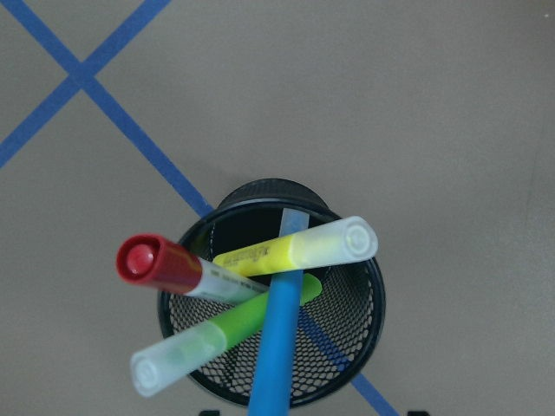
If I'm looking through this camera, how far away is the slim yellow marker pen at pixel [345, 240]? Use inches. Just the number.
5.3
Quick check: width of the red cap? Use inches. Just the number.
0.6
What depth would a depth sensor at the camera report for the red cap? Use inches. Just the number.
4.7
